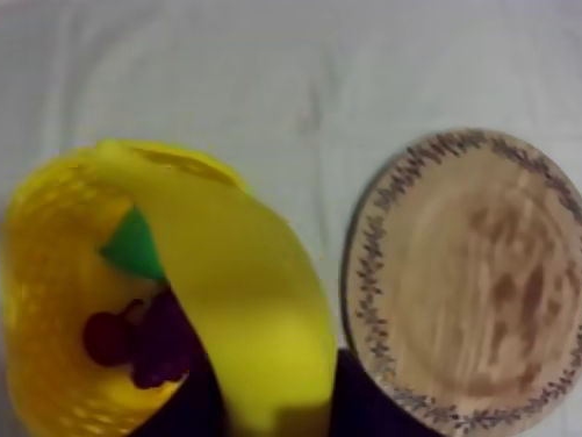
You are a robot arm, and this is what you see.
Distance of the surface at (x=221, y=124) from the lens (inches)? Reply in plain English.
In this image, the depth of the surface at (x=221, y=124) is roughly 17 inches.
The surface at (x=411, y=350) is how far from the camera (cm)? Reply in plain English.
The distance between the lens and the surface at (x=411, y=350) is 42 centimeters.
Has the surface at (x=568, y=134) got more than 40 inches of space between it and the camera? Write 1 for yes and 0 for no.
0
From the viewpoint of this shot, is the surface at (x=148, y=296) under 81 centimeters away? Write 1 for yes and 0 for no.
1
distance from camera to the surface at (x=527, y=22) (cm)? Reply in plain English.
The surface at (x=527, y=22) sits 49 centimeters from the camera.
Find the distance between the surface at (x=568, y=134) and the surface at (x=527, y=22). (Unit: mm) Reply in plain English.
Going straight from the surface at (x=568, y=134) to the surface at (x=527, y=22) covers 158 millimeters.
